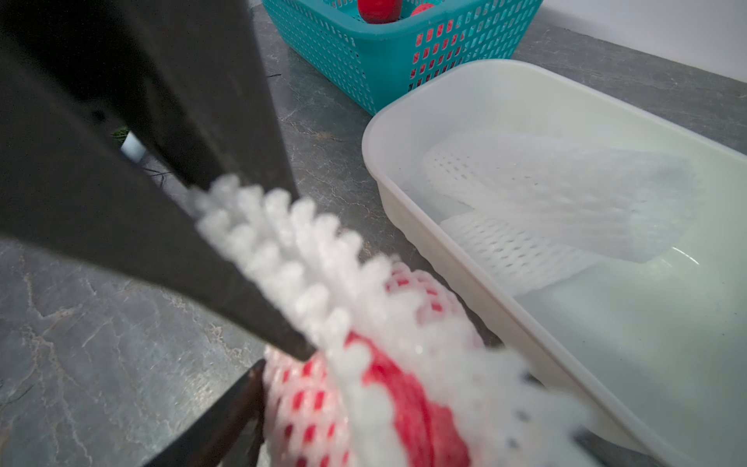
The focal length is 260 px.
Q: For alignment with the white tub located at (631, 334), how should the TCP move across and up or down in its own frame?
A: Aligning the claw with the white tub located at (631, 334) in the end effector's frame takes 15.5 cm right and 3.9 cm down.
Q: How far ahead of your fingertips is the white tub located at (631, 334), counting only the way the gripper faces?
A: Along where the gripper points, the separation between its tips and the white tub located at (631, 334) is 5.4 cm.
